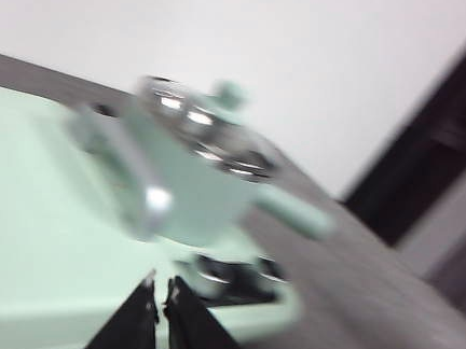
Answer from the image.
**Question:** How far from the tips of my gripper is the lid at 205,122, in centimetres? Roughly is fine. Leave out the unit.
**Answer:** 33

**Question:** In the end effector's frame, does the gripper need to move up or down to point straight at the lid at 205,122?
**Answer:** down

